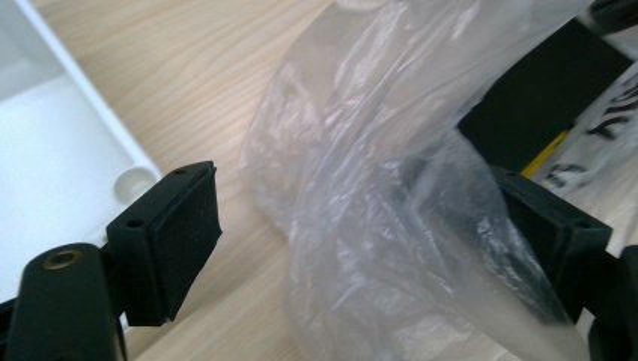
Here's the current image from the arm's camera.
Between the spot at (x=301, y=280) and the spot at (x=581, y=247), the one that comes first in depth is the spot at (x=581, y=247).
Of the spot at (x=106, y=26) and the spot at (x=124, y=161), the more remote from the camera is the spot at (x=106, y=26).
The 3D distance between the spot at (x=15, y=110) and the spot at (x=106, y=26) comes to 8.7 cm.
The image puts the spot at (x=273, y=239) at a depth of 20.1 cm.
